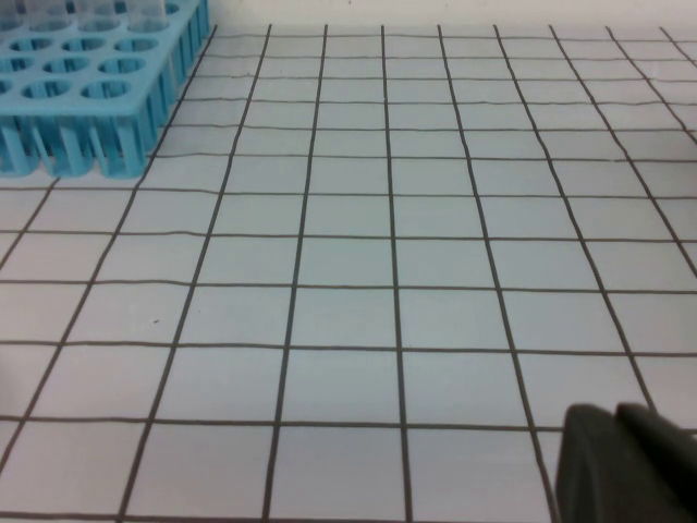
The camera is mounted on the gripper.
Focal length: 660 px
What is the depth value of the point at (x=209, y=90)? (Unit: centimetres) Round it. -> Close to 45 cm.
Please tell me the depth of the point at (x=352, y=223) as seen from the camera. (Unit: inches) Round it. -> About 13 in.
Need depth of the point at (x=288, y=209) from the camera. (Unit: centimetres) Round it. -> 35 cm or so.
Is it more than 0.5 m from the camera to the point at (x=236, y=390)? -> no
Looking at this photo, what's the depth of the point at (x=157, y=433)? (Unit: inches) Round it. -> Maybe 10 in.
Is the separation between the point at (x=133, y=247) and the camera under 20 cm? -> no
